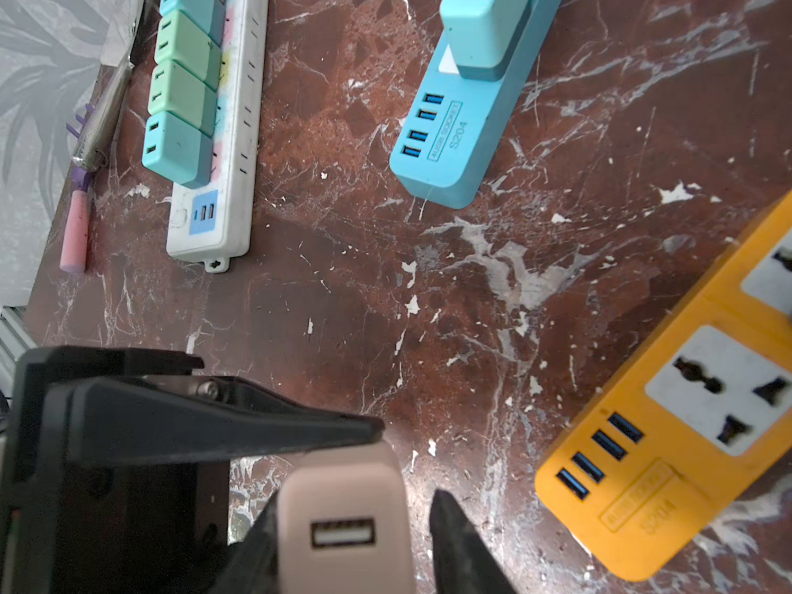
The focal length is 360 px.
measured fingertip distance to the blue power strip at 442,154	0.178 metres
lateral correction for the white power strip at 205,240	left
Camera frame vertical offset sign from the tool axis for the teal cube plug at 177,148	up
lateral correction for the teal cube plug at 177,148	left
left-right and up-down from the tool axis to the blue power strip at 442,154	0.047 metres right, 0.066 metres up
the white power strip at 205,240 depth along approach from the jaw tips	0.229 metres
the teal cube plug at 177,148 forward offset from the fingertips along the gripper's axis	0.242 metres
